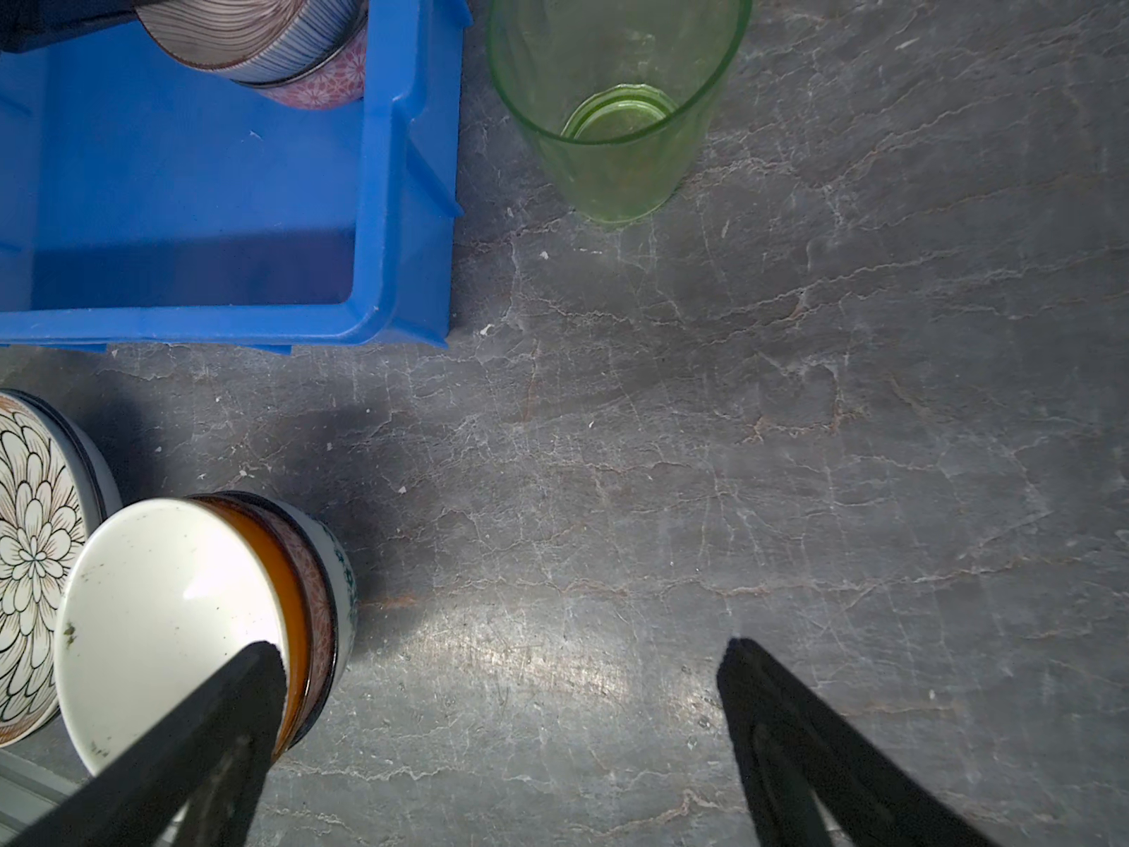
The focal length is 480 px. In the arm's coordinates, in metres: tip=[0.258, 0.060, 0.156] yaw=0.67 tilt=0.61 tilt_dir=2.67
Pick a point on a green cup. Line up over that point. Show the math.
Green cup: pixel (595, 86)
Spot straight below the gripper: (580, 539)
Offset right in the image: about 0.012 m
Offset up in the image: about 0.208 m
Image right, in the arm's axes = (cos(yaw), sin(yaw)) = (cos(0.67), sin(0.67)) = (0.784, 0.621)
Image up, in the arm's axes = (-sin(yaw), cos(yaw)) = (-0.621, 0.784)
Move = offset right * image right + offset up * image up = 0.012 * (0.784, 0.621) + 0.208 * (-0.621, 0.784) = (-0.120, 0.171) m
Target = tip + move = (0.258, 0.060) + (-0.120, 0.171) = (0.138, 0.231) m
Distance to move = sqrt((-0.120)^2 + 0.171^2) = 0.209 m
Lined up to begin with (within 0.02 m)? 0.209 >= 0.02, so no
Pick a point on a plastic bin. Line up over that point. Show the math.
Plastic bin: pixel (87, 201)
Spot straight below the gripper: (580, 539)
Offset right in the image: about -0.345 m
Offset up in the image: about 0.206 m
Image right, in the arm's axes = (cos(yaw), sin(yaw)) = (cos(0.67), sin(0.67)) = (0.784, 0.621)
Image up, in the arm's axes = (-sin(yaw), cos(yaw)) = (-0.621, 0.784)
Move = offset right * image right + offset up * image up = -0.345 * (0.784, 0.621) + 0.206 * (-0.621, 0.784) = (-0.398, -0.053) m
Target = tip + move = (0.258, 0.060) + (-0.398, -0.053) = (-0.140, 0.007) m
Distance to move = sqrt((-0.398)^2 + (-0.053)^2) = 0.402 m
Lined up to begin with (within 0.02 m)? 0.402 >= 0.02, so no
